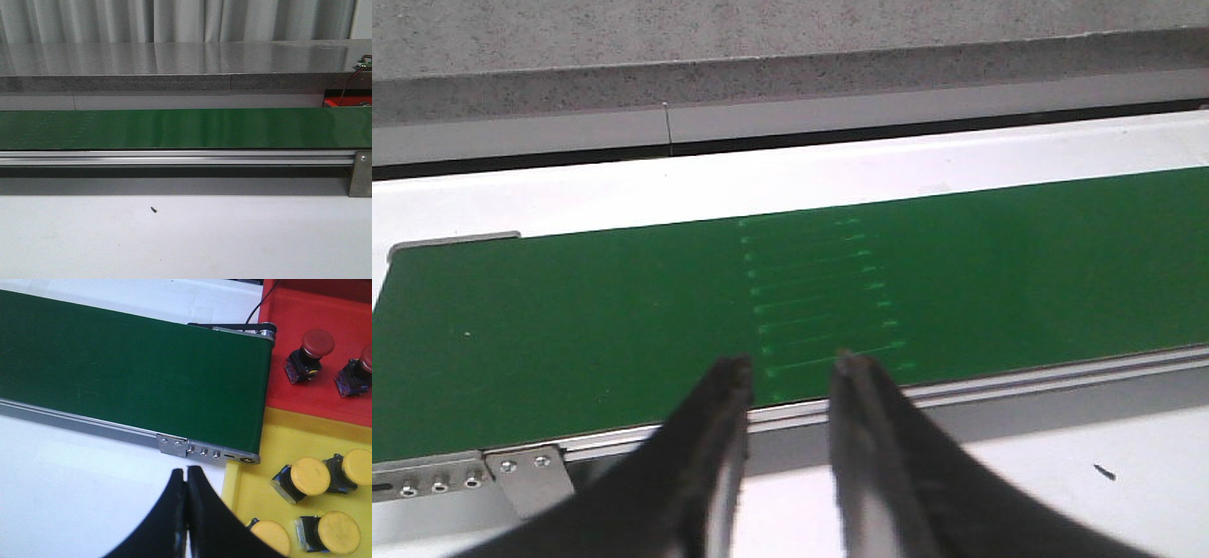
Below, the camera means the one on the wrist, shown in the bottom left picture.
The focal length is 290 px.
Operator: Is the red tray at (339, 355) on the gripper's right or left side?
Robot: right
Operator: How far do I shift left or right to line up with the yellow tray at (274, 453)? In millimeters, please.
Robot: right 111 mm
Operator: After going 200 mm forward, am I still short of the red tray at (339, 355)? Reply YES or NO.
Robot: YES
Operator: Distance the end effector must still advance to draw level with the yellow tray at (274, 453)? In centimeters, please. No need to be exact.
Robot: approx. 23 cm
